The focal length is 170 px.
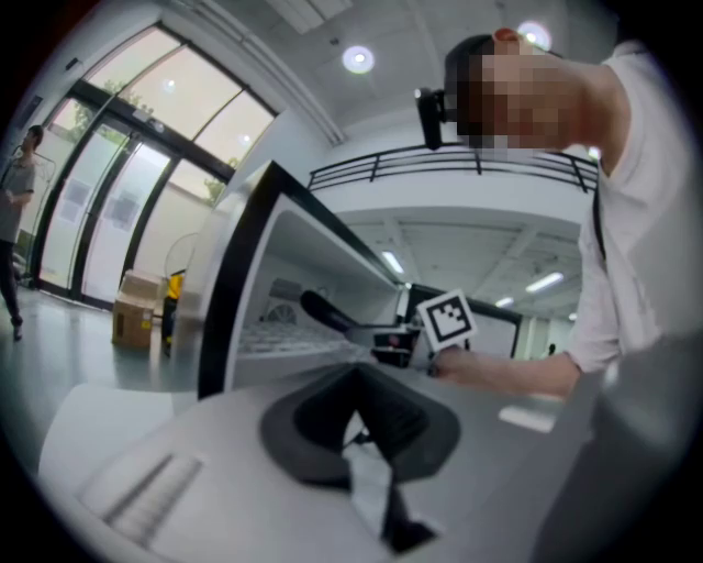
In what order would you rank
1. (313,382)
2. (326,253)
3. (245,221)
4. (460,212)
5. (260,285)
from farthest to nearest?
(460,212), (260,285), (326,253), (245,221), (313,382)

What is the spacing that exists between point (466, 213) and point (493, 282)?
2994 mm

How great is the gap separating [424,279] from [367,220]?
3002mm

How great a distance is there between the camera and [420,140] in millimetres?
2191

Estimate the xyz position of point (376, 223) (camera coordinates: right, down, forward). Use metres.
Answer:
(0.412, -1.019, 2.824)

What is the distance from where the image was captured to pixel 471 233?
219.0 cm

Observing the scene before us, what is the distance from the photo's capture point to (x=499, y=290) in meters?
3.693

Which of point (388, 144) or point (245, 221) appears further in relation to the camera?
point (388, 144)

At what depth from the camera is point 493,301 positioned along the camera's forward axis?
4609 millimetres

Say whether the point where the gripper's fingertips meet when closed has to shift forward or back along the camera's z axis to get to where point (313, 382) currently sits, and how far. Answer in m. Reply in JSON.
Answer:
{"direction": "back", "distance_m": 0.033}

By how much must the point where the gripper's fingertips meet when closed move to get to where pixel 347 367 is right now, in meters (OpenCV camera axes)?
(-0.011, 0.002, -0.012)

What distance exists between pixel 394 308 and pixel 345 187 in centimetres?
255.1

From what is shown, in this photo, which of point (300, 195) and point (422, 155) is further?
point (422, 155)

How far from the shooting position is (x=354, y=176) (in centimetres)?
258.5

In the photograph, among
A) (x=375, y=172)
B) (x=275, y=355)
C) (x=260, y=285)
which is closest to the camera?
(x=275, y=355)

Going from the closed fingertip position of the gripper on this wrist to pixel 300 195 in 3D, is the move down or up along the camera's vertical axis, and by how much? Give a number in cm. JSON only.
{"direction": "up", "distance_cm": 13.6}

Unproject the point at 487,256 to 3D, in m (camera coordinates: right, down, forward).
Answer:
(2.502, -0.457, 2.578)

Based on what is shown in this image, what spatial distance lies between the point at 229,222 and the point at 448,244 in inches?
126.96

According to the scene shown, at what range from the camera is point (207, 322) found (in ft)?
0.306

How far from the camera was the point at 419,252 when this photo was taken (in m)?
3.333

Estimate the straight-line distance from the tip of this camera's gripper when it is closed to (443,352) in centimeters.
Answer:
15.8

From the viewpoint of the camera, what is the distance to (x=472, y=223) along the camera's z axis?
6.703 ft

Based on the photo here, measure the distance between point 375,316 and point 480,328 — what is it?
0.313 m

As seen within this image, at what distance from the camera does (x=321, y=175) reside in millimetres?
3027

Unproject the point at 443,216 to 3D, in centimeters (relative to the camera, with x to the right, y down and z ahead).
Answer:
(105.1, -76.0, 171.8)

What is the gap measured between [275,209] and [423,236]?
9.922 feet

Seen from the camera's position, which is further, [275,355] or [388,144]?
[388,144]
